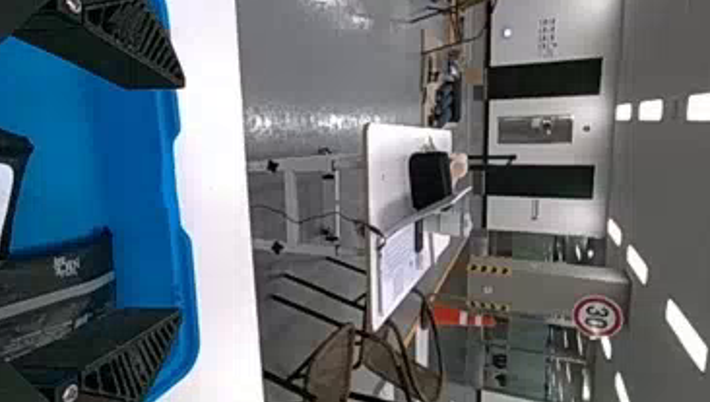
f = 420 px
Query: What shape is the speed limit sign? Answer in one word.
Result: Round
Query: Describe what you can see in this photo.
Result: The photo is turned on its side and shows a large indoor space with a shiny grey floor and bright ceiling lights. Black gripper fingers reach over a plastic bin holding a dark package, next to a white surface. In the background are a white table with a dark object on it, some chairs, and a wall with doors.
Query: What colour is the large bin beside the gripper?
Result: Bright blue
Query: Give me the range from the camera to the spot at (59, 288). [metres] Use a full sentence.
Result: The distance from the camera to the spot at (59, 288) is 0.28 meters.
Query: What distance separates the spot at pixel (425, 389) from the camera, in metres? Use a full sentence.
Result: The distance from the camera to the spot at pixel (425, 389) is 2.03 meters.
